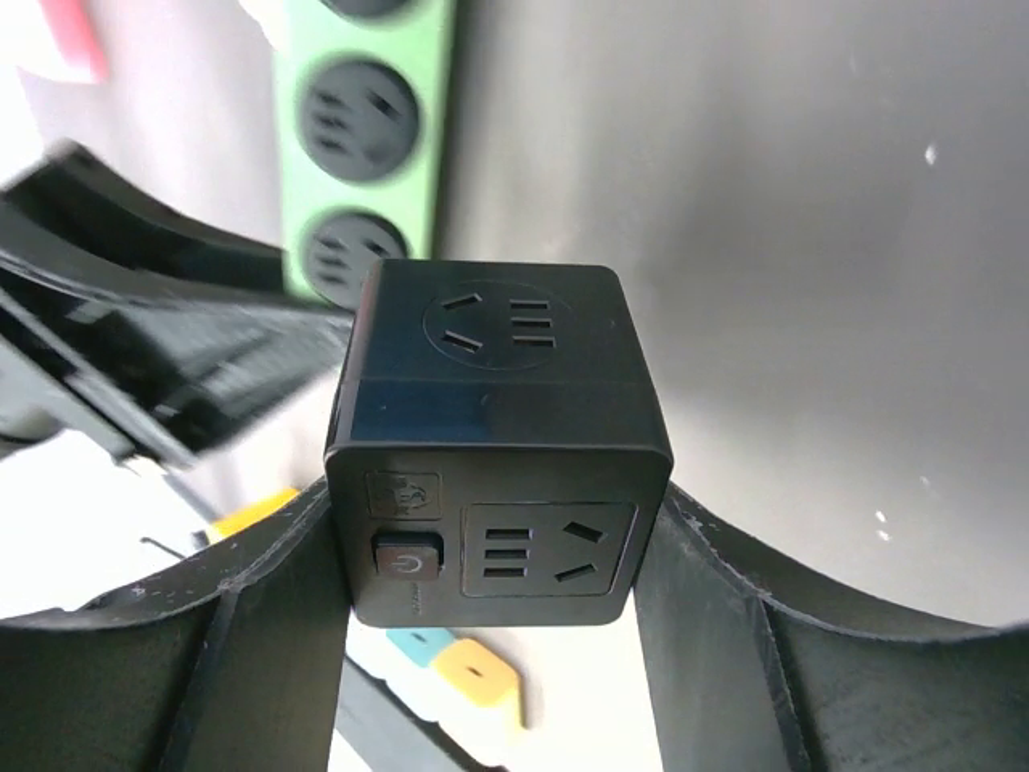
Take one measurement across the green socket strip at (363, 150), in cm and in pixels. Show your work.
True size ≈ 4.7 cm
Edges: (280, 143), (440, 157)
Size in pixels = √((440 − 280)² + (157 − 143)²) = 161 px
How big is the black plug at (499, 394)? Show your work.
True size ≈ 7.7 cm
Edges: (499, 264), (499, 624)
Size in pixels = 624 − 264 = 360 px
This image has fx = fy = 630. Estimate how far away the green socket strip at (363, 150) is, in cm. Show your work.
Distance = focal length × true size ÷ size in pixels = 630 × 4.7 ÷ 161 = 18.4 cm
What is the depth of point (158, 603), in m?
0.070
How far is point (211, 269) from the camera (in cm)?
23.8
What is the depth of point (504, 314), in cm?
12.5
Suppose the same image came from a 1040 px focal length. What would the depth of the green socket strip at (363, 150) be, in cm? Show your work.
Distance = focal length × true size ÷ size in pixels = 1040 × 4.7 ÷ 161 = 30.4 cm
